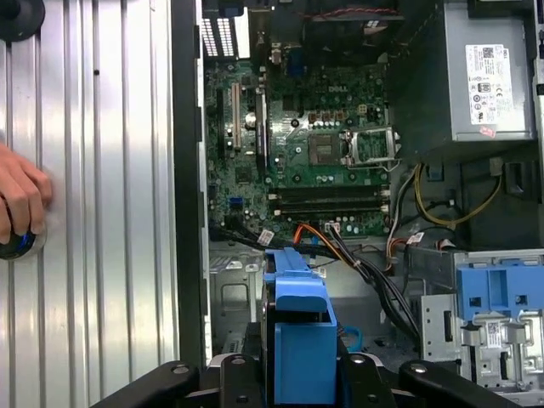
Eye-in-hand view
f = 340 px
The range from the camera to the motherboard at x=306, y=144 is 45.5 centimeters.
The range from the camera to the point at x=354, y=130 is 45.0 centimeters.
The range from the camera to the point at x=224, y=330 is 45.3 centimeters.
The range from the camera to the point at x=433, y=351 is 30.5 centimeters.
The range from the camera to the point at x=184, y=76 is 29.5 centimeters.
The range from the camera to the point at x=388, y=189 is 44.8 centimeters.
